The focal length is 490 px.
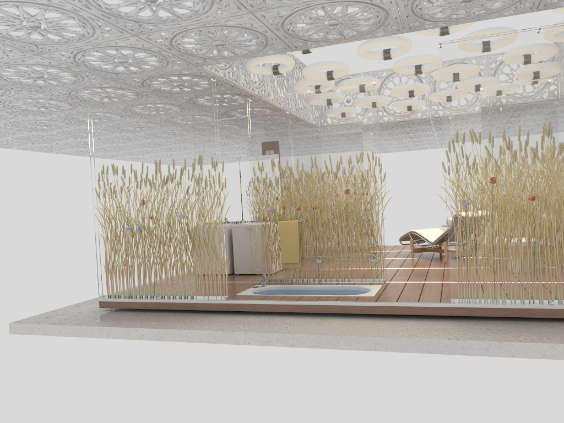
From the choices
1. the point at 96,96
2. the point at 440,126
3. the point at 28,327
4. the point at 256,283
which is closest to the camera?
the point at 28,327

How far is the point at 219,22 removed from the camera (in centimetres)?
449

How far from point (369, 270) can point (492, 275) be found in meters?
1.88

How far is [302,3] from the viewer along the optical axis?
4166mm

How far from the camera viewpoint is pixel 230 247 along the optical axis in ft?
25.9

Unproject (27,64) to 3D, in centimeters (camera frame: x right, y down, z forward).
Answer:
(-281, -162, 539)

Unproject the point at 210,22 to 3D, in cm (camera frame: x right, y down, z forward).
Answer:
(-65, -173, 448)

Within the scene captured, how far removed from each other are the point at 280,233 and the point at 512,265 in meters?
3.01

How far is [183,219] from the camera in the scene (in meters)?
5.85

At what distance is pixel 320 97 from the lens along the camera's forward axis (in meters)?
6.53

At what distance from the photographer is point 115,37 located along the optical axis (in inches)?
185

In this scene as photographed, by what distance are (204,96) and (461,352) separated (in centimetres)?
385

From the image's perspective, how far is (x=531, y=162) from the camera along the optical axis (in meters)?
4.60

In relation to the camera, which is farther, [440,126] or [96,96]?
[440,126]

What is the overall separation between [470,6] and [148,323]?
4752 millimetres

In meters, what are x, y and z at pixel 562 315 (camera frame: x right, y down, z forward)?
(2.63, 0.98, 4.58)

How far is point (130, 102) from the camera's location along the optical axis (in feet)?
19.8

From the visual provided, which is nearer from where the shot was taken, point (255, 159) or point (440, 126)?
point (255, 159)

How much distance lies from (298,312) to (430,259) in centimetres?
361

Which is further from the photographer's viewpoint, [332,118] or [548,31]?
[332,118]

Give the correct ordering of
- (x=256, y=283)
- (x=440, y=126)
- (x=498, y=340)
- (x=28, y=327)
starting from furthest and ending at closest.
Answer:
(x=440, y=126) > (x=256, y=283) > (x=28, y=327) > (x=498, y=340)

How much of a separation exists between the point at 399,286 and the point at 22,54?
16.3 feet

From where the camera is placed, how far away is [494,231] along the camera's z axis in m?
4.72
